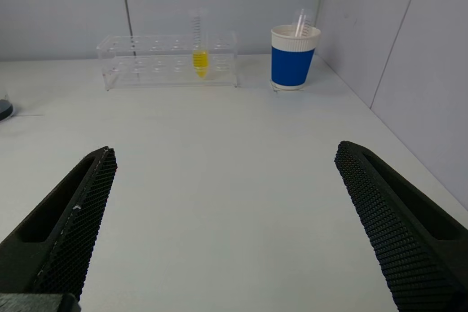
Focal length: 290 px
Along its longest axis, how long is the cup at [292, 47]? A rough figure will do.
3 inches

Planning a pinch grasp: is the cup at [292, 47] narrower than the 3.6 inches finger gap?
yes

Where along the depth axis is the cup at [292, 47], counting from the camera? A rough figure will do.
18 inches

